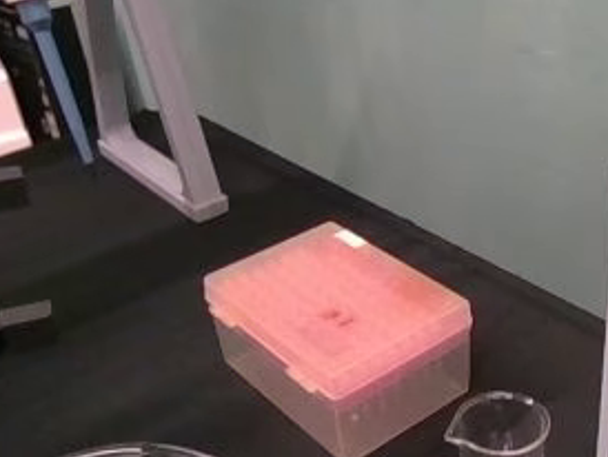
Prompt: Depth comparison between the surface at (251, 242) and the surface at (247, 391): which is farther?
Response: the surface at (251, 242)

Prompt: closer one? the surface at (43, 316) / the surface at (509, 185)
Response: the surface at (43, 316)

Prompt: The surface at (431, 1) and the surface at (45, 165): which one is nearer to the camera?
Response: the surface at (45, 165)

Prompt: If I'm looking through this camera, how far away is the surface at (458, 342)?
Response: 411 millimetres

Prompt: Judging from the image, how far is the surface at (251, 242) from the surface at (509, 185)?
Response: 402 millimetres

Prompt: distance from the surface at (45, 165) to the surface at (431, 1)?
Response: 413 millimetres

